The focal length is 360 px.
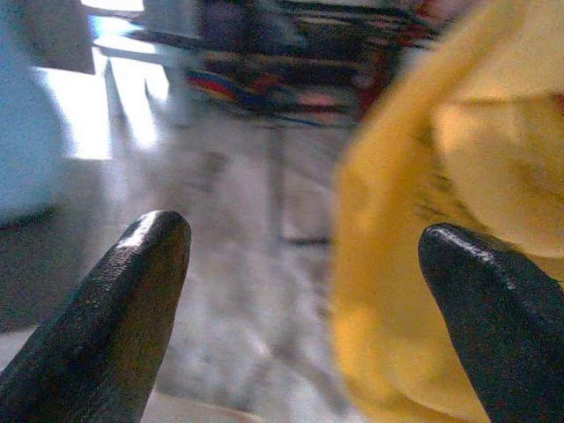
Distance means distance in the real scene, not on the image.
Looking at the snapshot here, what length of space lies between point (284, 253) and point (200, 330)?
0.320 metres

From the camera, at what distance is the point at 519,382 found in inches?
2.47

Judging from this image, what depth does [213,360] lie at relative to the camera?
774mm

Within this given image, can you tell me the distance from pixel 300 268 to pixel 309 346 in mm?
224

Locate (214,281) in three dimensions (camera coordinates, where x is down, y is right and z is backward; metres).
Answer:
(0.177, -0.178, -0.906)

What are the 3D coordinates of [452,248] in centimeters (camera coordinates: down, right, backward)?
(0.9, 4.1, -8.7)

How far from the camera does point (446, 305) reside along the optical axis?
0.088 m

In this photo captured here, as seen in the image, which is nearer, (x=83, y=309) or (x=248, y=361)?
(x=83, y=309)

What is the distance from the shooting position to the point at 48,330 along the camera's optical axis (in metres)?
0.059

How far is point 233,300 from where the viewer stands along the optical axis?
0.879 metres

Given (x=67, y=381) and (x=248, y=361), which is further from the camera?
(x=248, y=361)

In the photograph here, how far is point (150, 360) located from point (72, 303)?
0.022 meters

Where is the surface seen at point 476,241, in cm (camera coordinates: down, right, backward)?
(0.7, 4.4, -8.2)

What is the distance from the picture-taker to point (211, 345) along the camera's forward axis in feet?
2.610

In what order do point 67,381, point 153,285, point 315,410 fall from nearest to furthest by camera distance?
point 67,381
point 153,285
point 315,410

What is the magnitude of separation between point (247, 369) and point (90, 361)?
786 mm

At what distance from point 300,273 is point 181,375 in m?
0.394

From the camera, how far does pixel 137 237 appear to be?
3.16 inches

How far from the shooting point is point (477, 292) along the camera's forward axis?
0.247ft

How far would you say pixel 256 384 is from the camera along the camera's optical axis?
0.755 meters

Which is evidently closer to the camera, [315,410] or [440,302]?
[440,302]

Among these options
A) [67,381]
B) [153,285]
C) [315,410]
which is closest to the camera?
[67,381]
